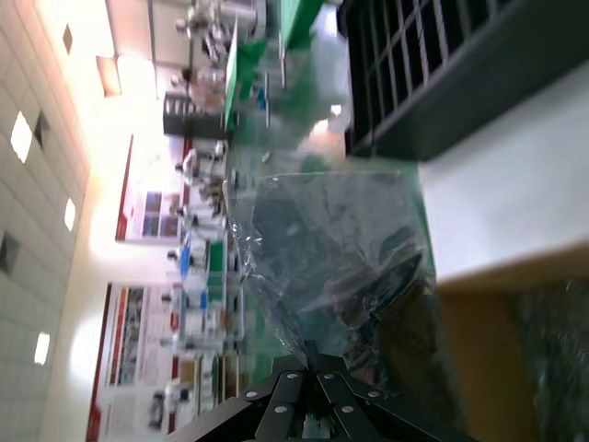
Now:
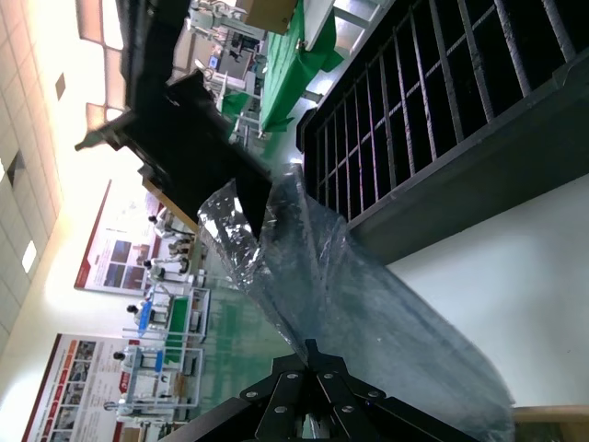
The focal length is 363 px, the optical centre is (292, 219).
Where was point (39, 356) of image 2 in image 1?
[95, 304]
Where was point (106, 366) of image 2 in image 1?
[156, 308]
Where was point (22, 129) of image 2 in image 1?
[40, 88]
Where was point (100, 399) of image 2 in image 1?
[155, 337]
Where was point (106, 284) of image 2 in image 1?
[144, 235]
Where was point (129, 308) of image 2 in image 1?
[169, 255]
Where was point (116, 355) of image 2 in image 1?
[163, 299]
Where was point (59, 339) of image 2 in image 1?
[110, 288]
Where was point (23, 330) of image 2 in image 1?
[77, 282]
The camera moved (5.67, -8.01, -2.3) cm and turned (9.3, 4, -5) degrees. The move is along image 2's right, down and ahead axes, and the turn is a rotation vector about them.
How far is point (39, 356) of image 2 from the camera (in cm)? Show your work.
Same point in image 1: (95, 304)
Lens distortion: small
With the camera's turn undone = (95, 304) rotated by (-9.3, -4, 5) degrees = (39, 354)
Disparity in y = 354 − 356 = -2 px, too small to triangulate
Depth by eye ≈ 629.3 cm
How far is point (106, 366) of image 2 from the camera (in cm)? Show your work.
Same point in image 1: (156, 308)
Lens distortion: small
With the camera's turn undone = (156, 308) rotated by (-9.3, -4, 5) degrees = (107, 363)
Disparity in y = 363 − 366 = -3 px, too small to triangulate
Depth by eye ≈ 657.9 cm
